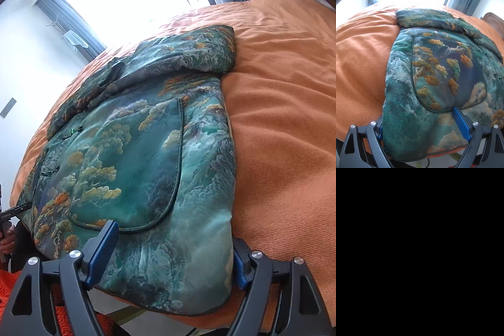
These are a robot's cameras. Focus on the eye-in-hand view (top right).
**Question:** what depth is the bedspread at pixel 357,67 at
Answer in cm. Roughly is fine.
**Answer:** 9 centimeters.

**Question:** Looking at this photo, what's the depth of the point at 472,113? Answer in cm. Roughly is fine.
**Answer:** 9 centimeters.

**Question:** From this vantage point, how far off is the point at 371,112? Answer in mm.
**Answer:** 82 millimeters.

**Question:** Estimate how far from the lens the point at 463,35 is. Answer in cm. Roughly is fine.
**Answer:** 20 centimeters.

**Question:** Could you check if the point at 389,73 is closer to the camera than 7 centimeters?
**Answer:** No.

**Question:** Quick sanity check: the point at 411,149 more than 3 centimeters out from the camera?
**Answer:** Yes.

